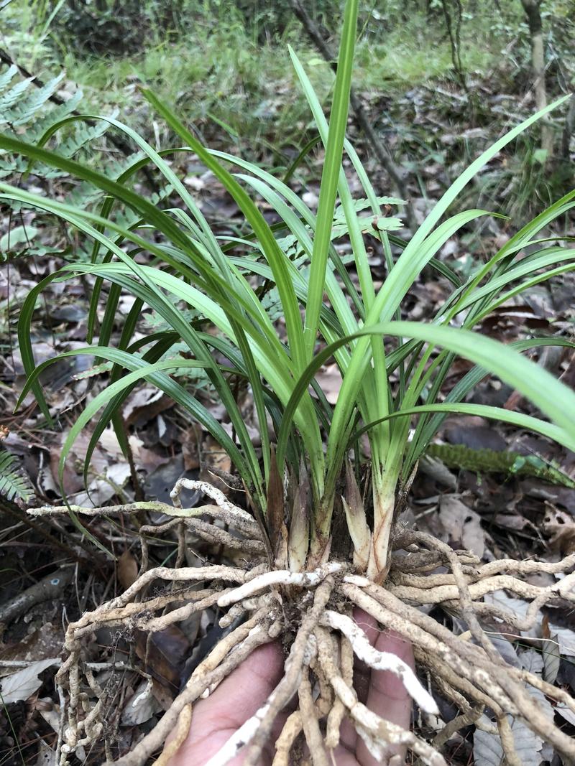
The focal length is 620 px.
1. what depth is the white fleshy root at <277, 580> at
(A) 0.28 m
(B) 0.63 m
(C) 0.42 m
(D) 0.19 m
(A)
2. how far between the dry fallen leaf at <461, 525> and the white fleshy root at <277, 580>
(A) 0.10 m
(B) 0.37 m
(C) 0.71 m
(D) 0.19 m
(D)
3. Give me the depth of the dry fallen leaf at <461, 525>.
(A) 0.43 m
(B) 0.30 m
(A)
